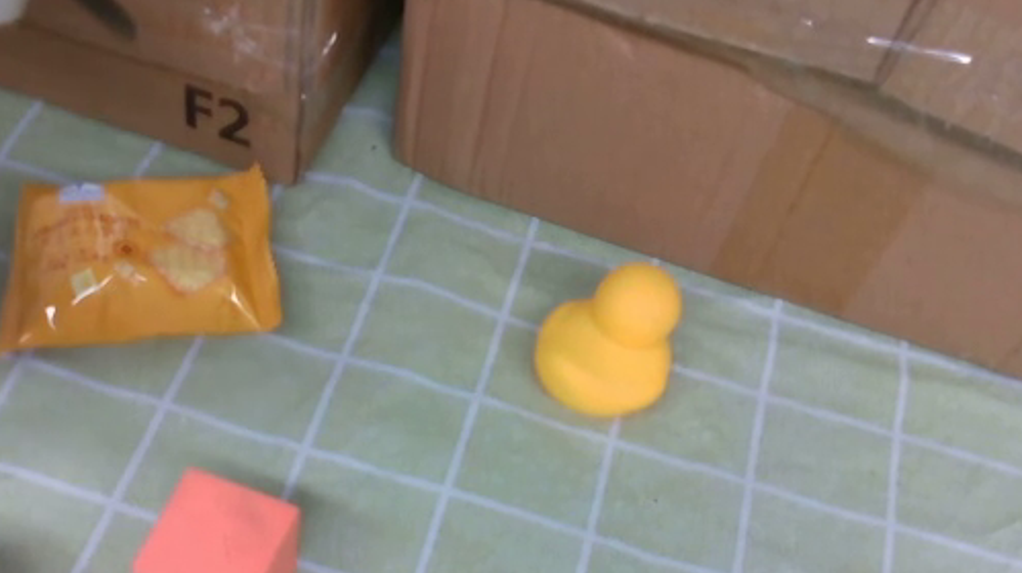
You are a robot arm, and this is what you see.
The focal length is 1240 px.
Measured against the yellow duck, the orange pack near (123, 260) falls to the left in the image.
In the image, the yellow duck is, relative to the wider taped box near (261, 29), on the right.
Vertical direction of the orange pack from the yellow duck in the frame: up
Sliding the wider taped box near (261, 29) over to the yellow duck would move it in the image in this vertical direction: down.
